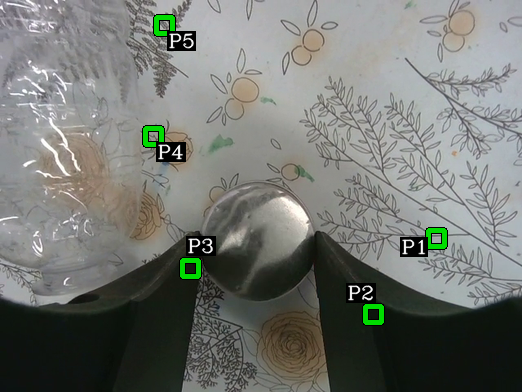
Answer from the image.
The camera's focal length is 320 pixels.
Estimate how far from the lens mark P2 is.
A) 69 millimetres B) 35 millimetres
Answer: A)
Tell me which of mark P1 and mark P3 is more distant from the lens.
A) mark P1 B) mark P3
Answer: A)
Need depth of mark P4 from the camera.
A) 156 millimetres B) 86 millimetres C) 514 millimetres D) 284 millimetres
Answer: A)
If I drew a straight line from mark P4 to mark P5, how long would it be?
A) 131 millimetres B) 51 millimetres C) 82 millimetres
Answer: B)
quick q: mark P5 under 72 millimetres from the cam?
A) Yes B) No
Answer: B)
